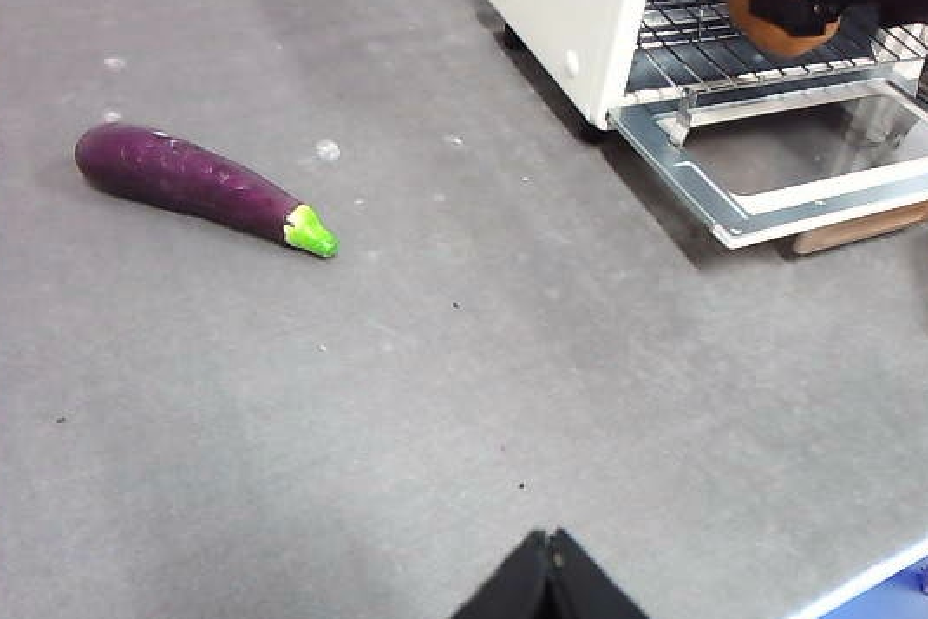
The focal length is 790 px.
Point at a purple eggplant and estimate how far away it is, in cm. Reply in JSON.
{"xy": [146, 165], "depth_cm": 47.4}
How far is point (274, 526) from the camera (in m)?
0.377
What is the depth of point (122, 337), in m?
0.433
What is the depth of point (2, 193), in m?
0.487
